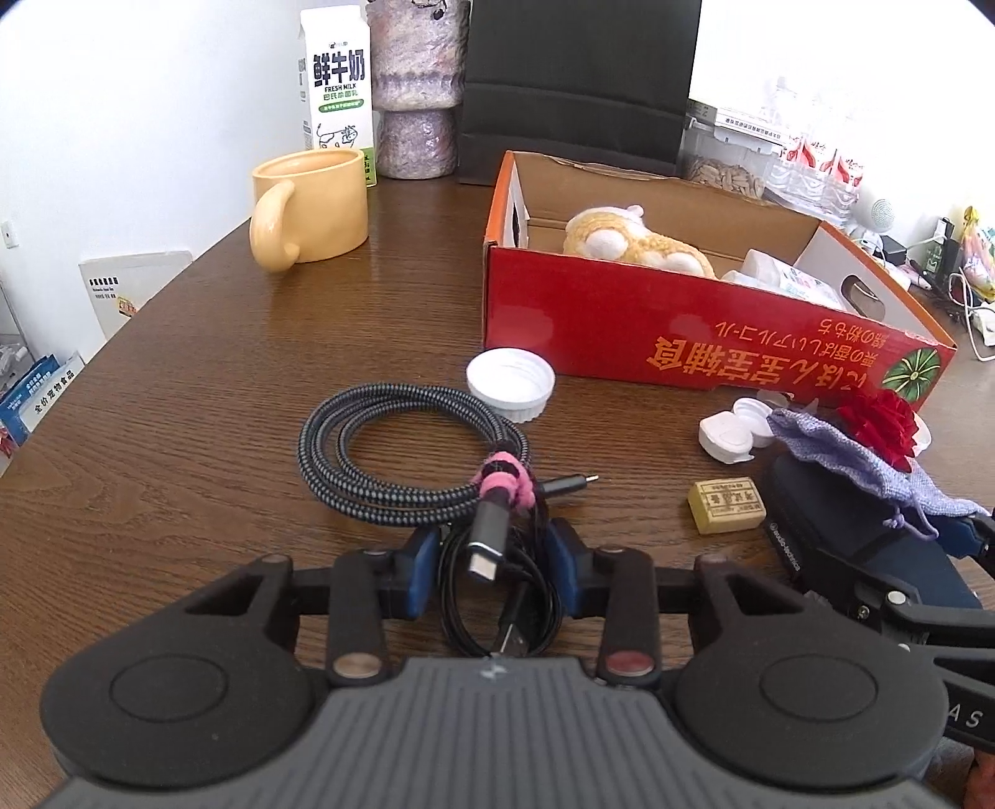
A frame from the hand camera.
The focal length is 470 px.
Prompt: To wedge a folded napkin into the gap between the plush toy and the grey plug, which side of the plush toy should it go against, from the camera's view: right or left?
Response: Left.

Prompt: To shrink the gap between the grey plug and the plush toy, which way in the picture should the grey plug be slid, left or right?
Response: Right.

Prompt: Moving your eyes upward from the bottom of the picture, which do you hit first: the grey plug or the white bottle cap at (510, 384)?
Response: The grey plug.

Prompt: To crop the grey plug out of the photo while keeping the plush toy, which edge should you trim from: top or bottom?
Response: Bottom.

